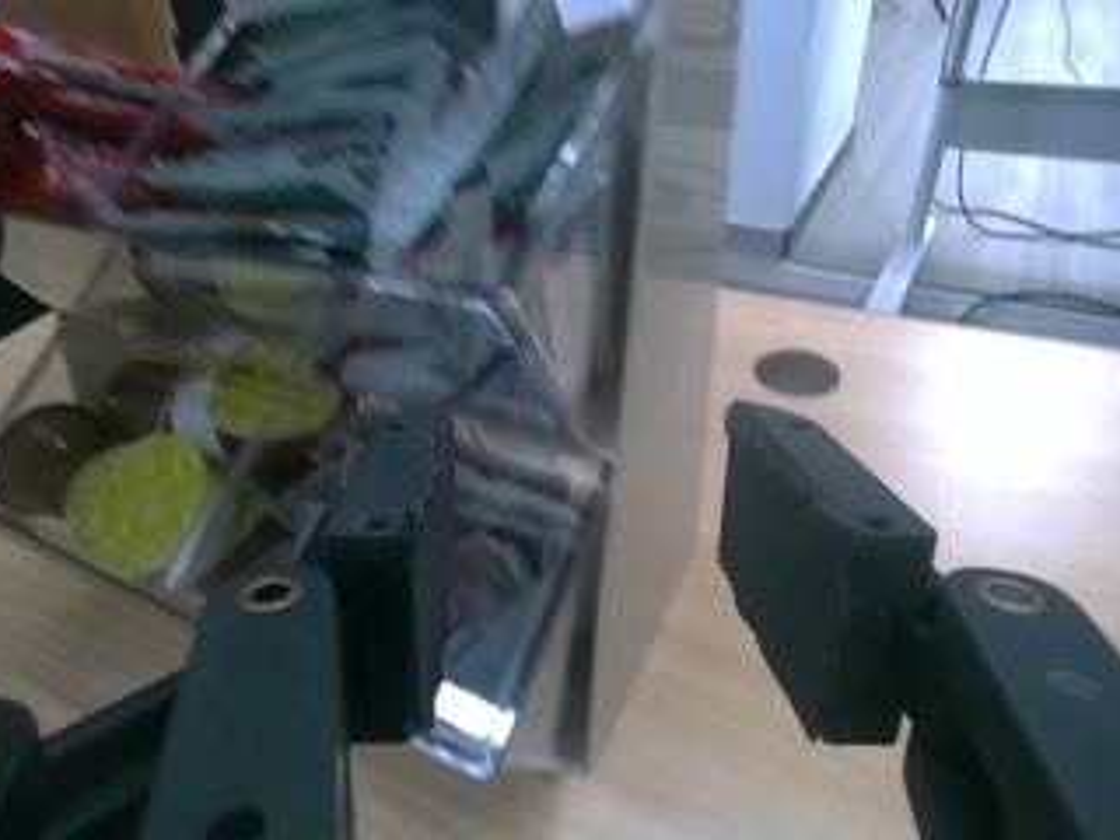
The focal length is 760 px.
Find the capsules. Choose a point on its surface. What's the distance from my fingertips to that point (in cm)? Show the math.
Where the fingertips would meet: pixel (587, 463), depth ≈ 11.2 cm
Capsules: pixel (141, 491), depth ≈ 27.9 cm
Forward = object depth − fingertip depth = 27.9 − 11.2 = 16.7 cm
Right of the fingertips ≈ -15.0 cm
Down from the fingertips ≈ 2.0 cm
Total distance = √(forward² + right² + down²) = √(16.7² + (-15.0)² + 2.0²) = 22.5 cm
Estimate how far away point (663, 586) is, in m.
0.317
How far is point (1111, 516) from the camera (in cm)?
34.9
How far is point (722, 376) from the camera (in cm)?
46.1
